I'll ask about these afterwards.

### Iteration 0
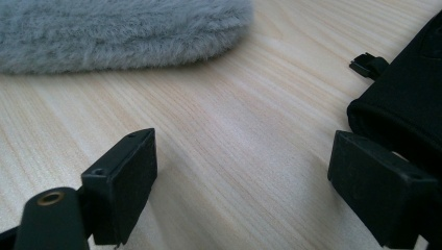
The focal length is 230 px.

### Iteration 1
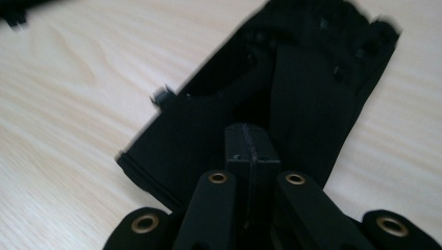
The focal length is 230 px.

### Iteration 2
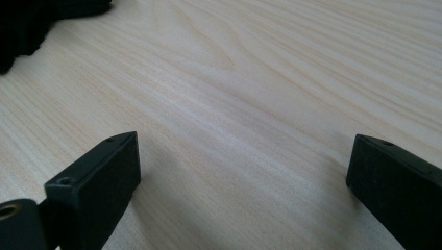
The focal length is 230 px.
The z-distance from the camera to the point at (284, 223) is 90 millimetres.
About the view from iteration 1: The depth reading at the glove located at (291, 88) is 113 millimetres.
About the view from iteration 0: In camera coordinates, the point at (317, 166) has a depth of 105 millimetres.
